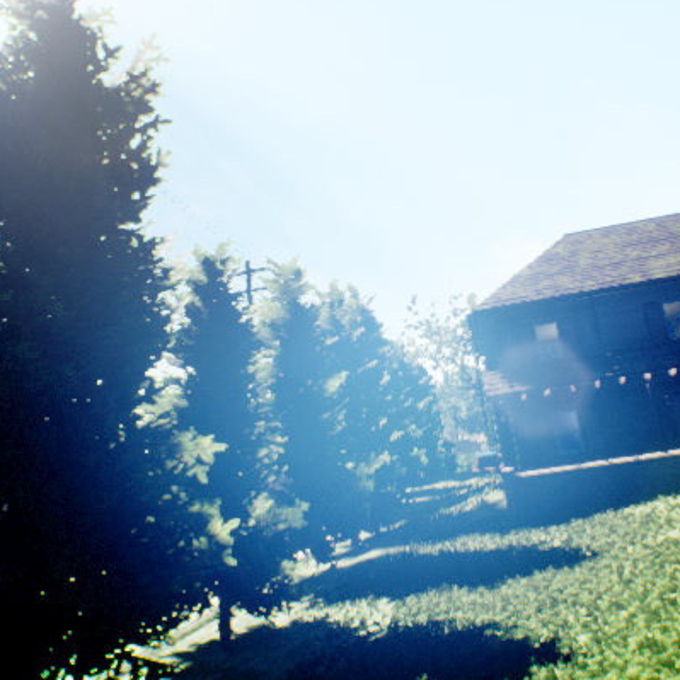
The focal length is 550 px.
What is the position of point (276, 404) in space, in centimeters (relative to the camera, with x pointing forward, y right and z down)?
(1839, -190, 202)

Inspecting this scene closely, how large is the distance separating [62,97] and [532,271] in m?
19.2

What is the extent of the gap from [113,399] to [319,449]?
377 inches

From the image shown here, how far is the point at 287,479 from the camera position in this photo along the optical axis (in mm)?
19419

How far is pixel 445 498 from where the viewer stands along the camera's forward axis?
26.6 m

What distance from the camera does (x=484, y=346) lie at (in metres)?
21.4

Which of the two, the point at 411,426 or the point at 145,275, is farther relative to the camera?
the point at 411,426

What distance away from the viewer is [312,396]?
64.9 feet

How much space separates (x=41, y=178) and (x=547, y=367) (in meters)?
17.5

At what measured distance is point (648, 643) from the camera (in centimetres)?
569

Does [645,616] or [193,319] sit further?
[193,319]

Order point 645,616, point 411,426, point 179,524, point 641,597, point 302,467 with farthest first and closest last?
point 411,426
point 302,467
point 179,524
point 641,597
point 645,616

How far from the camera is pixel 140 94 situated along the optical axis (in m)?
8.89

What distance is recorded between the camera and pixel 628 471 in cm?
1476

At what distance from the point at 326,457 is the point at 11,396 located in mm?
11821

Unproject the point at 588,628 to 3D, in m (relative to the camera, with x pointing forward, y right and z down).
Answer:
(6.65, 3.07, 3.51)

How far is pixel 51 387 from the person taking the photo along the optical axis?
8.06 meters

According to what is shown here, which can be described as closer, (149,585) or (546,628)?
(546,628)

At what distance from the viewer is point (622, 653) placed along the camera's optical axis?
5.69m

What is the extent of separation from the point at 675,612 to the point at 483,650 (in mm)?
2429

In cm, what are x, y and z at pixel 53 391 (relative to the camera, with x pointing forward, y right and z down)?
(835, -390, 66)

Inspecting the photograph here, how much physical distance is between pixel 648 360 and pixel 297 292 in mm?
13127

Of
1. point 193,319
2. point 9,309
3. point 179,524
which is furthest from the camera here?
point 193,319
